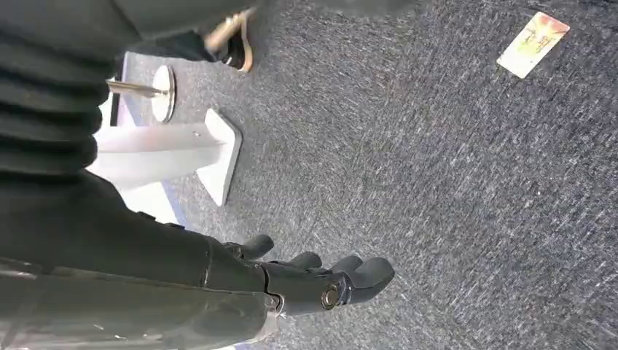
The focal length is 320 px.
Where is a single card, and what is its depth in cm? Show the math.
Location: (533, 44)
Endpoints: (518, 33), (545, 55)
Apparent span = sqrt((545 - 518)**2 + (55 - 33)**2) = 35 px
Physical span ~ 6.3 cm
Distance = focal length * physical span / apparent span = 320 * 6.3 / 35 = 57.6 cm
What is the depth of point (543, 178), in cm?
55.1
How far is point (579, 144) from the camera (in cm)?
51.4
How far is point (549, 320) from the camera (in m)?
0.55
